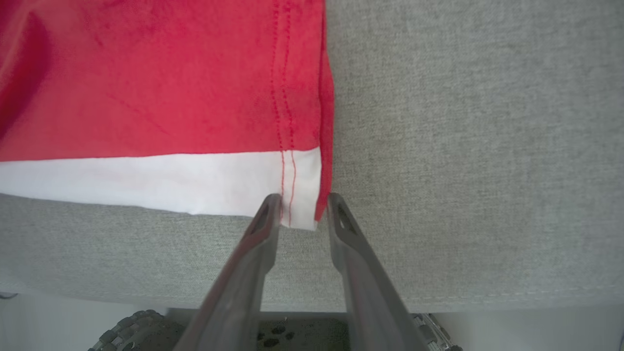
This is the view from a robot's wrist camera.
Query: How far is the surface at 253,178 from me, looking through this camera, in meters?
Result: 0.106 meters
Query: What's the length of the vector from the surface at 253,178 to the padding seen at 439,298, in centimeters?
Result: 10.4 centimeters
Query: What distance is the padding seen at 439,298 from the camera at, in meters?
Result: 0.111 meters
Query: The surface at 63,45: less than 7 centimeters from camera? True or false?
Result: False
